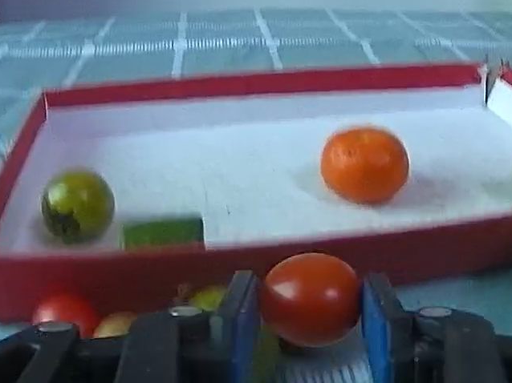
<question>To shift a digital zoom from framing the red tomato at (310, 299) to framing the green tomato at (78, 204), which horizontal direction must the view pan in the image, left or right?</question>
<answer>left</answer>
<question>Along the camera's left-right direction, which way would the orange at (364, 164) have to move to get closer to the green chunk: right or left?</question>
<answer>left</answer>
<question>Which side, left or right, should the arm veer to avoid clipping the green tomato at (78, 204)?</question>
<answer>right</answer>
<question>Should a gripper that must stay clear of the red tomato at (310, 299) avoid moving right from the green chunk, as seen by the camera?</question>
<answer>yes</answer>
<question>First claim: the green tomato at (78, 204) is closer to the camera than the red tomato at (310, 299). Second claim: the red tomato at (310, 299) is closer to the camera than the green tomato at (78, 204). Which should be accepted, the first claim or the second claim?</question>
<answer>the second claim</answer>
<question>In a NumPy image array indexed as img[row, col] with row 0 at the top, is the row index of the red tomato at (310, 299) smaller than that of the orange at (364, 164)?</question>
<answer>no</answer>
